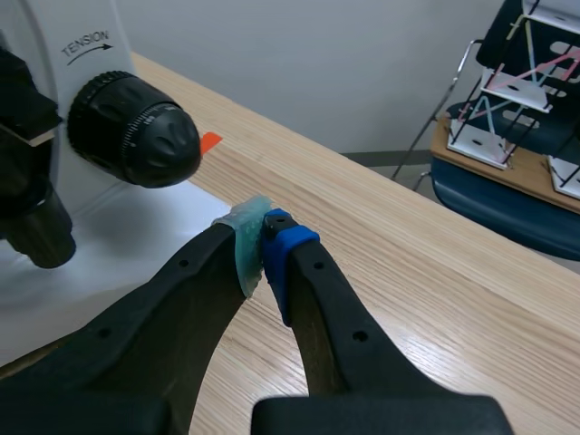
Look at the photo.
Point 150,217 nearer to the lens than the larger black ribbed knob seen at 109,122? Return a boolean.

False

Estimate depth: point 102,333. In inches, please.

2.6 in.

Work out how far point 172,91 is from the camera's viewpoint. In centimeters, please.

42.9 cm.

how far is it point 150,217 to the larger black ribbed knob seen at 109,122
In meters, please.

0.080 m.

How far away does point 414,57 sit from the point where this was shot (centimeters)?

108.2 cm.

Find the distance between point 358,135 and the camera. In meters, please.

1.317 m.

